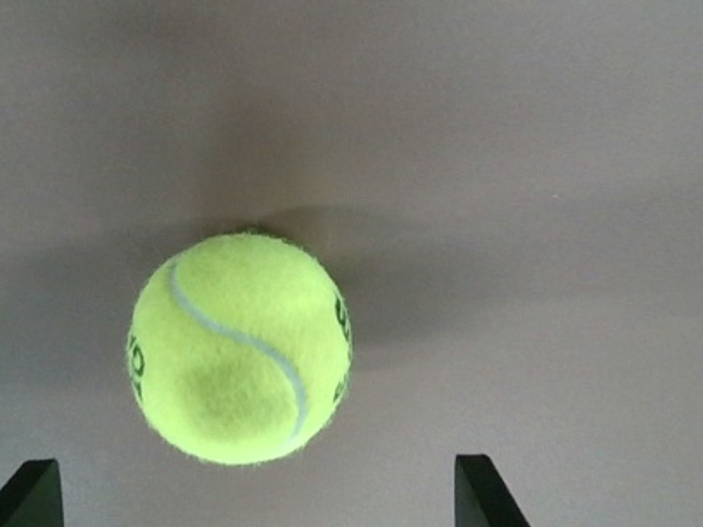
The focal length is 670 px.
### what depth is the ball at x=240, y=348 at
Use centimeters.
The ball at x=240, y=348 sits about 17.5 cm away.

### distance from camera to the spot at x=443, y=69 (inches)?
Maybe 7.5 in.

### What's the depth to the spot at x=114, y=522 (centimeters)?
Roughly 28.8 cm from the viewpoint.

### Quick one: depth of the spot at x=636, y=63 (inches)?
It's roughly 7.5 in from the lens.

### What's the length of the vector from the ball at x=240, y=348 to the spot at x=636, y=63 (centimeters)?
I'd say 13.5 cm.

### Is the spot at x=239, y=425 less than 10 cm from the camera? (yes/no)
no

